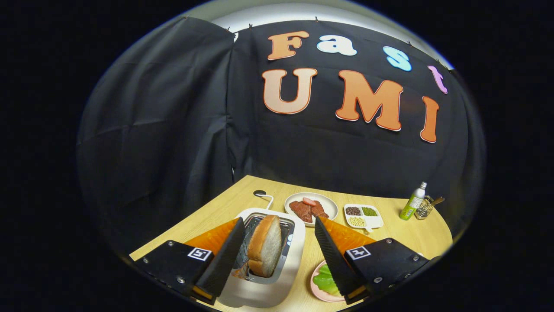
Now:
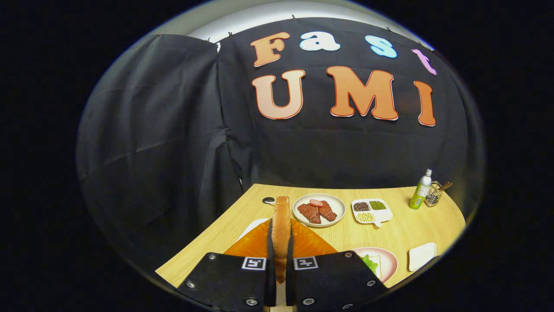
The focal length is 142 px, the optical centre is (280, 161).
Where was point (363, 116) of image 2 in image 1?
[367, 122]
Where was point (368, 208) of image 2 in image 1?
[360, 213]
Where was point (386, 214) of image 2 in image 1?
[377, 221]
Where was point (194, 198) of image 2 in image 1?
[183, 182]
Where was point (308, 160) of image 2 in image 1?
[305, 158]
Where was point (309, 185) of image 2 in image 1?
[303, 183]
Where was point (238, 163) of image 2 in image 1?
[233, 152]
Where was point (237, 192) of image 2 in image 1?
[228, 181]
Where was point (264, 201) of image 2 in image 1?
[255, 193]
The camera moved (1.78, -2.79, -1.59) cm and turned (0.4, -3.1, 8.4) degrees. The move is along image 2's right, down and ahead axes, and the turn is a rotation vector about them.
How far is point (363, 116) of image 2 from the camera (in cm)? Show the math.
Match in image 1: (367, 122)
Lens distortion: too large to triangulate
Depth by eye: about 59.5 cm
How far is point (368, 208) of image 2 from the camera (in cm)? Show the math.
Match in image 1: (360, 213)
Lens distortion: too large to triangulate
Depth by eye: about 47.2 cm
